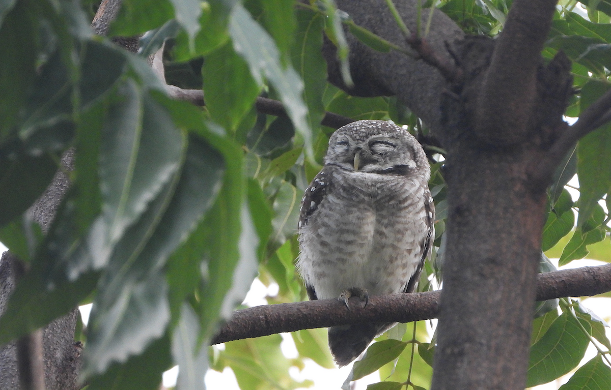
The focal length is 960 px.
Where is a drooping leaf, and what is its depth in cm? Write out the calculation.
Position in the image: (158, 252)
Opposite edges: (99, 362), (211, 148)
Apparent size = sqrt((211 - 99)**2 + (362 - 148)**2) = 242 px
Actual size ~ 9.5 cm
Distance from the camera = focal length * actual size / apparent size = 960 * 9.5 / 242 = 37.7 cm
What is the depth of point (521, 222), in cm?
45.9
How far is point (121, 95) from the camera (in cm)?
39.0
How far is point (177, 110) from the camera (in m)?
0.39
